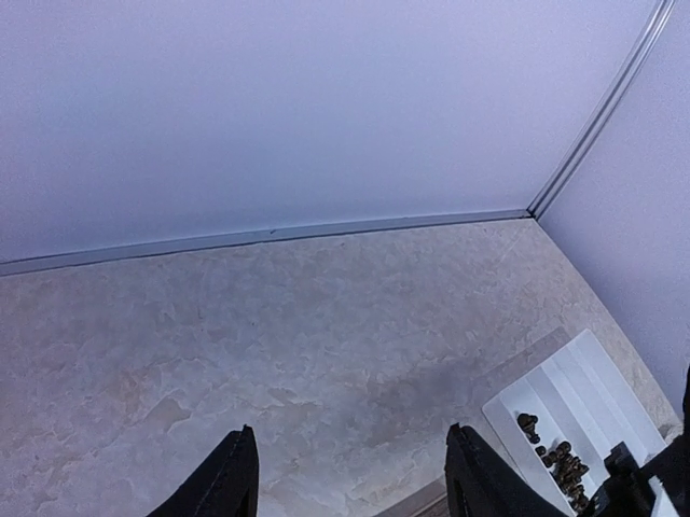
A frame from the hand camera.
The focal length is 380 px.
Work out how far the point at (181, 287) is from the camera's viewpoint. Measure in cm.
39.6 centimetres.
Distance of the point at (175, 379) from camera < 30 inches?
Yes.
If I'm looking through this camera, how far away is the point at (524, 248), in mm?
685 millimetres.
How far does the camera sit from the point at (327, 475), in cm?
30.8 centimetres.
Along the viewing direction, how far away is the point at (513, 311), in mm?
545 millimetres.
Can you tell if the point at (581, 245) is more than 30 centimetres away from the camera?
Yes.
